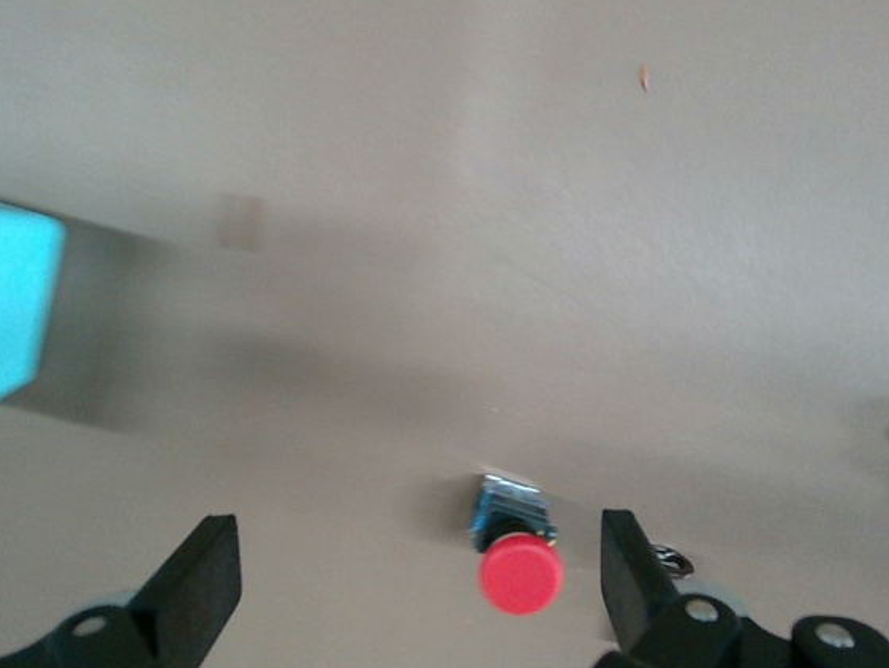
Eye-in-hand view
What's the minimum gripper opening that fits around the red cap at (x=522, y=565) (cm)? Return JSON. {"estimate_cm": 3.7}
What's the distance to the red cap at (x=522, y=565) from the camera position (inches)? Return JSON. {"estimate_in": 10.7}
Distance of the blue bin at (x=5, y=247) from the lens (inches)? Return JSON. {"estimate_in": 11.2}
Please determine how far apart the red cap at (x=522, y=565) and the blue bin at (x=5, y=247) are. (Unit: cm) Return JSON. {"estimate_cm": 28.0}
